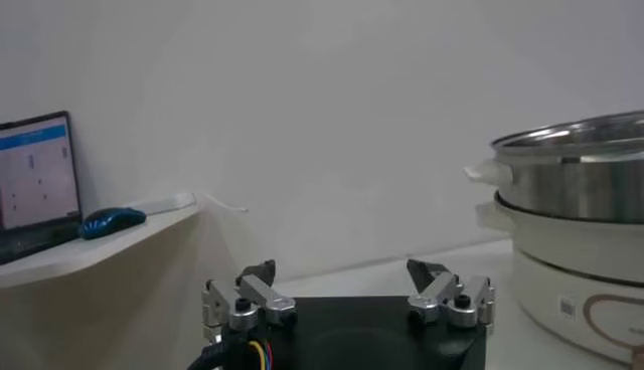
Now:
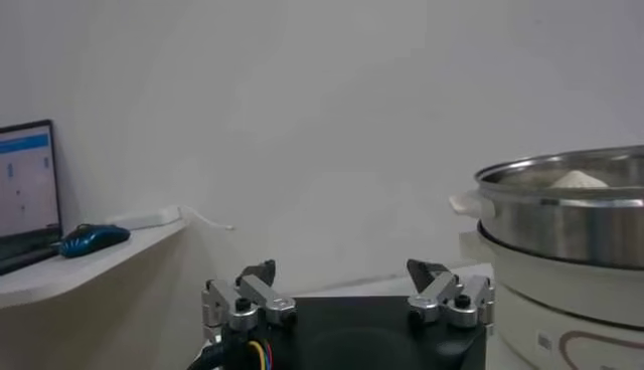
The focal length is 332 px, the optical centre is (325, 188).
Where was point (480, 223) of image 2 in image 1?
[497, 193]
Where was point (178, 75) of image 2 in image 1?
[187, 61]
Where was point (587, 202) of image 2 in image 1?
[609, 157]
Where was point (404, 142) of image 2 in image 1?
[416, 118]
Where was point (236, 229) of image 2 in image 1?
[250, 213]
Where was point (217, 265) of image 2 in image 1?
[233, 249]
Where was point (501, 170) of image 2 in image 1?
[519, 139]
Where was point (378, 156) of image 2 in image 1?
[390, 134]
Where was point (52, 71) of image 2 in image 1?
[66, 63]
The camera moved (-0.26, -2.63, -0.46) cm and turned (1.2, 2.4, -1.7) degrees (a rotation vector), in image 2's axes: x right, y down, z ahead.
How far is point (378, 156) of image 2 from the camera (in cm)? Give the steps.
Same point in image 1: (390, 134)
Lens distortion: small
With the camera's turn undone = (390, 134) rotated by (-1.2, -2.4, 1.7) degrees = (377, 143)
Shift in y = 143 - 156 = -13 px
Pixels from centre = 143 - 188 = -45 px
Depth = (focal length × move down - pixels from centre × move ahead) / shift = (332 × (-2.63) - (-45) × (-0.46)) / (-13) = (-873.16 - 20.7) / (-13) = -893.86 / (-13) = 68.8 cm
